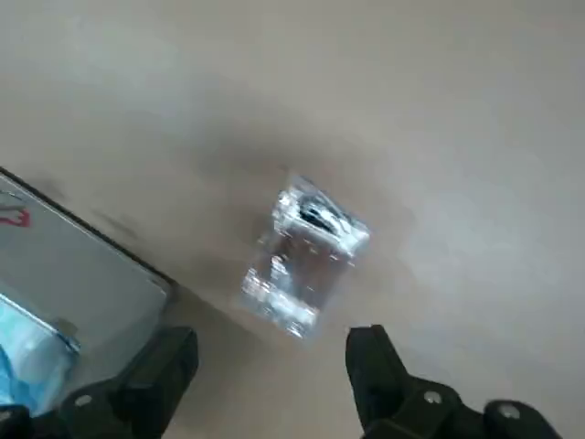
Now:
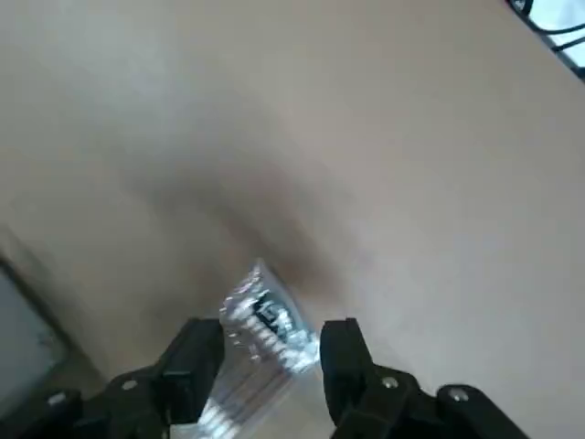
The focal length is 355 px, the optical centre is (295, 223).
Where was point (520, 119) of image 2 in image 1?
out of view
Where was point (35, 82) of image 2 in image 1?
[72, 89]
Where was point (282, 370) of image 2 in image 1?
[337, 256]
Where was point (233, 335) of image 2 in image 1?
[289, 239]
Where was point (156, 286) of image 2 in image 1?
[217, 219]
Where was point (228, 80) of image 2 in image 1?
[218, 28]
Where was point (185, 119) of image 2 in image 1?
[194, 75]
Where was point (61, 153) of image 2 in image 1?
[111, 138]
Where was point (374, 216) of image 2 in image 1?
[377, 103]
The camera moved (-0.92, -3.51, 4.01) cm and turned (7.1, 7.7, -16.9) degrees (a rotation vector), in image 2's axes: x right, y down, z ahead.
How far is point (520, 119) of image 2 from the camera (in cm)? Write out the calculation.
Match in image 1: out of view, so can't triangulate
Depth by eye ≈ 23.7 cm
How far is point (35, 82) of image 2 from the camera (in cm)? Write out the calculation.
Match in image 1: (72, 89)
Lens distortion: small
Corrected for the turn = (72, 89) rotated by (-7.1, -7.7, 16.9) degrees = (60, 60)
Shift in x = 60 − 35 = 25 px
Pixels from centre = 60 − 295 = -235 px
Depth = (focal length × move right − pixels from centre × move ahead) ÷ shift = (355 × (-0.92) − (-235) × 4.01) ÷ 25 = (-326.6 − (-942.35)) ÷ 25 = 615.75 ÷ 25 = 24.6 cm
